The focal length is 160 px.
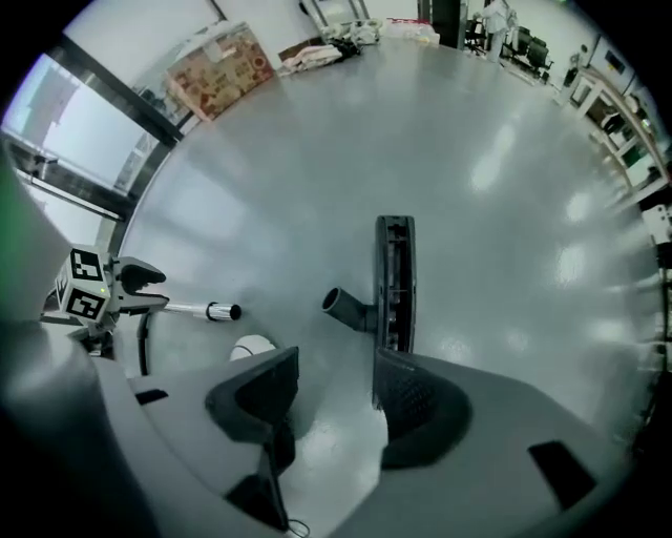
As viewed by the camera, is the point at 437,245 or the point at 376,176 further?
the point at 376,176

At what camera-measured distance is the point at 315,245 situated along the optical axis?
0.908ft

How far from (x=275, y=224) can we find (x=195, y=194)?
1.484 feet

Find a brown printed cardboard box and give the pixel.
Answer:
(214,59)

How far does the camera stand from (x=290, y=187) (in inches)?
12.50

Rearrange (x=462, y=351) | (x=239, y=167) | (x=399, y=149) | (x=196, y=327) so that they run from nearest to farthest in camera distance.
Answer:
(x=462, y=351) < (x=399, y=149) < (x=196, y=327) < (x=239, y=167)

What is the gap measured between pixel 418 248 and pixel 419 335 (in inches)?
5.28

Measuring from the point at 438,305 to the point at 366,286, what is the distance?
113 millimetres

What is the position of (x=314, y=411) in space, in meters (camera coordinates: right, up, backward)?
(-0.038, -0.242, -0.226)

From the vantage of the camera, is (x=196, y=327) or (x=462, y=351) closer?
(x=462, y=351)

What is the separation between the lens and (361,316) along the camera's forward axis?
0.20m

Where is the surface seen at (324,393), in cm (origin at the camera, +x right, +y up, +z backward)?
(-1.9, -20.1, -22.8)

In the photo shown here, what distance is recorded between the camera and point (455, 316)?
203 millimetres

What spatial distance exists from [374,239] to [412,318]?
137mm

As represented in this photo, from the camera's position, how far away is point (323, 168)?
30.6 cm

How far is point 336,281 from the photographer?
25.6 cm

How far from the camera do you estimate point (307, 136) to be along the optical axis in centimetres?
34.6

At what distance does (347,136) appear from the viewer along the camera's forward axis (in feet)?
1.03
